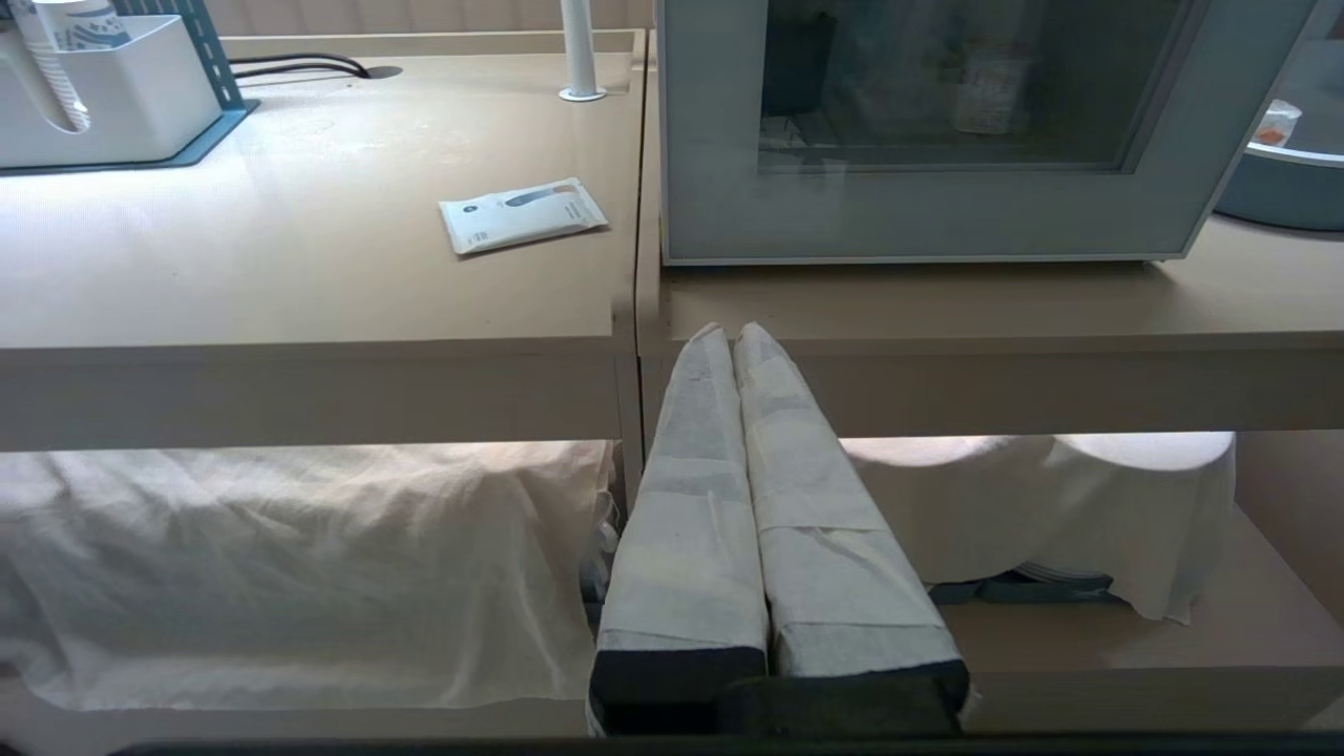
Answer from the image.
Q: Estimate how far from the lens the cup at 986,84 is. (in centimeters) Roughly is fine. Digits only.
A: 42
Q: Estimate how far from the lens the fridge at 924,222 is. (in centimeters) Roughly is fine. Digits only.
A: 47
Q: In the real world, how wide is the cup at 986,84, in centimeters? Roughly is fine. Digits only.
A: 4
